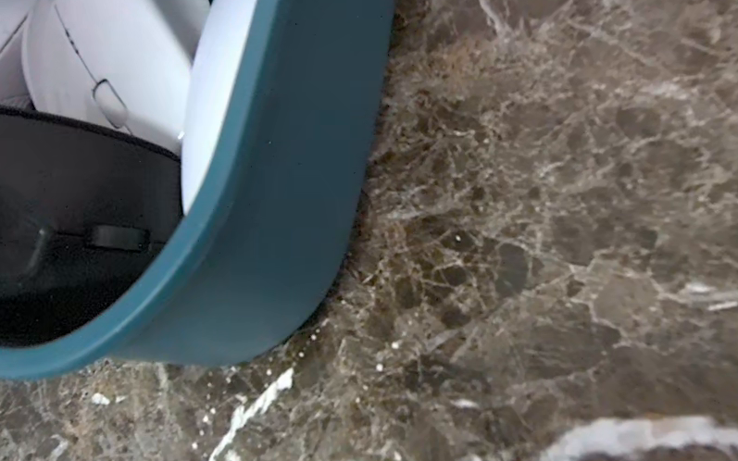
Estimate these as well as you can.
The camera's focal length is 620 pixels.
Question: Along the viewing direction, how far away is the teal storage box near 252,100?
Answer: It's 129 millimetres away.

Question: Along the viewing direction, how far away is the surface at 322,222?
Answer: It's 164 millimetres away.

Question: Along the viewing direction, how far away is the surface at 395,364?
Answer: It's 169 millimetres away.

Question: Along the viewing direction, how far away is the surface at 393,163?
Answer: It's 189 millimetres away.

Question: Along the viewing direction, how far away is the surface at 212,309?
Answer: It's 145 millimetres away.

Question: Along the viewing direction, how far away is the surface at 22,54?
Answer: It's 249 millimetres away.

